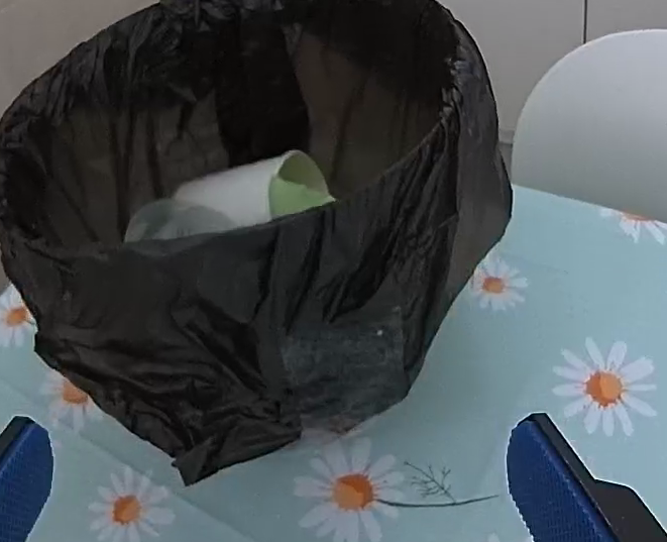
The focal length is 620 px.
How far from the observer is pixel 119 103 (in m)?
0.356

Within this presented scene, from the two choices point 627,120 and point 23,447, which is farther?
point 627,120

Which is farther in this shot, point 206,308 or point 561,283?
point 561,283

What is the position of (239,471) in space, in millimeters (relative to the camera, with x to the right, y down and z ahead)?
(-52, 115, 341)

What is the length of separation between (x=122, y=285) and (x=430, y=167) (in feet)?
0.377

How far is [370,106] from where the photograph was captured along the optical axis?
0.375 metres

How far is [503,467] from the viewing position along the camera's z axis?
0.318 meters

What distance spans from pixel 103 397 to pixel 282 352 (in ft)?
0.227

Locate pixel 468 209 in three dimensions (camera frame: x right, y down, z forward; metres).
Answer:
(0.052, -0.023, 0.235)

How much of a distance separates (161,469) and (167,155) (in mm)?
205

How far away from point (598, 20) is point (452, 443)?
47.94 inches

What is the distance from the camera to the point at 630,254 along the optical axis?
39.8 centimetres

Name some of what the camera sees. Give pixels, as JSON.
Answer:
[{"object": "black-lined trash bin", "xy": [253, 210]}]

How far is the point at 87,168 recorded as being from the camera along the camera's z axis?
348 millimetres

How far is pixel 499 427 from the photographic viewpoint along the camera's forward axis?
33.4cm

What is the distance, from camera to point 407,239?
0.732 feet

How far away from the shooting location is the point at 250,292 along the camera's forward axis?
206mm

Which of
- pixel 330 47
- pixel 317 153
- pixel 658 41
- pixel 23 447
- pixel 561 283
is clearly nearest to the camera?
pixel 23 447
